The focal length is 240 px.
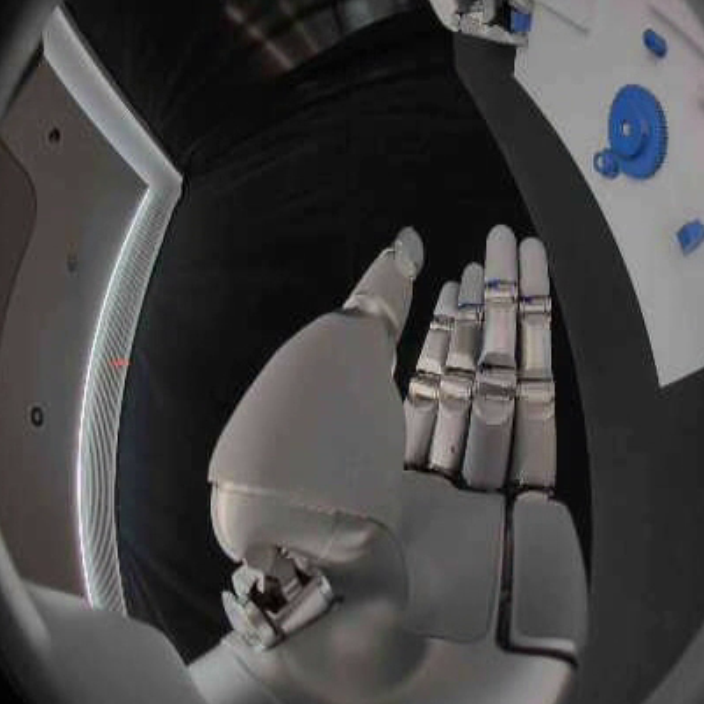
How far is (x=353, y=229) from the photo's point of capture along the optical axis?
72.4 centimetres

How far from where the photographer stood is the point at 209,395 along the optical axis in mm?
715

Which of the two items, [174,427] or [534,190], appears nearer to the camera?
[534,190]

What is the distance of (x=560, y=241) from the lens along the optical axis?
0.212m

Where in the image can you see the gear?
[636,130]

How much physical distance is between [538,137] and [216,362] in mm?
930

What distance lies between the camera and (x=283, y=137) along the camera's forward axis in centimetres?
106.2

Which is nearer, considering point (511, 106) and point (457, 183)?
point (511, 106)

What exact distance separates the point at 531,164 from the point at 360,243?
20.38 inches

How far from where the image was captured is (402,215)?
2.226 feet

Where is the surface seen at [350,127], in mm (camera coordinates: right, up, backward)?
(-27, 834, -912)

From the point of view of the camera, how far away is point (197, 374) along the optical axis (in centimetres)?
75.5

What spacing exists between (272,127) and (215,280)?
2.935 ft

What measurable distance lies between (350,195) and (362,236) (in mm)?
174

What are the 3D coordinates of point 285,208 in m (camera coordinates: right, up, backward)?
(-0.275, 0.454, -0.863)

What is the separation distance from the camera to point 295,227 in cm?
81.0

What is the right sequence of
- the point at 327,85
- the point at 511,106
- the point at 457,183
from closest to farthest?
1. the point at 511,106
2. the point at 457,183
3. the point at 327,85

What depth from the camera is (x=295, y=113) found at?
1121 millimetres
